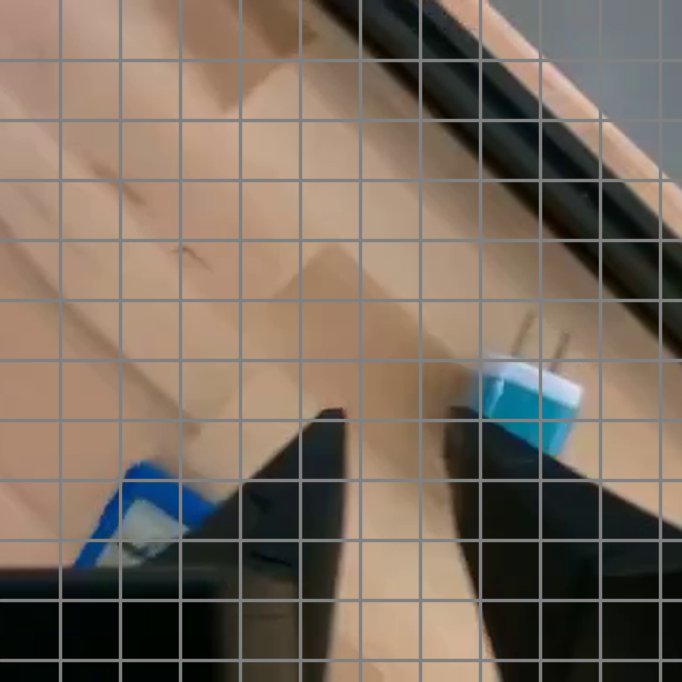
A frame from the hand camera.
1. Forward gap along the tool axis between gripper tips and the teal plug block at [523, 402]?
About 2.4 in along the axis.
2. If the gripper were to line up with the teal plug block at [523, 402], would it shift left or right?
right
